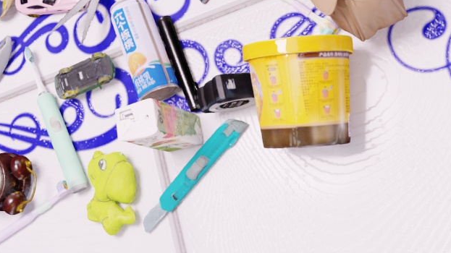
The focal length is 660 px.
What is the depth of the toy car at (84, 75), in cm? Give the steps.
Opposite edges: (55, 89), (113, 62)
True size ~ 8.6 cm
Size in pixels = sqrt((113 - 55)**2 + (89 - 62)**2) = 64 px
Distance from the camera = focal length * true size / size in pixels = 660 * 8.6 / 64 = 88.7 cm
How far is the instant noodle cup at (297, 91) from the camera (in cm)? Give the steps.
Opposite edges: (297, 36), (297, 147)
True size ~ 12.0 cm
Size in pixels = 147 - 36 = 111 px
Distance from the camera = focal length * true size / size in pixels = 660 * 12.0 / 111 = 71.4 cm
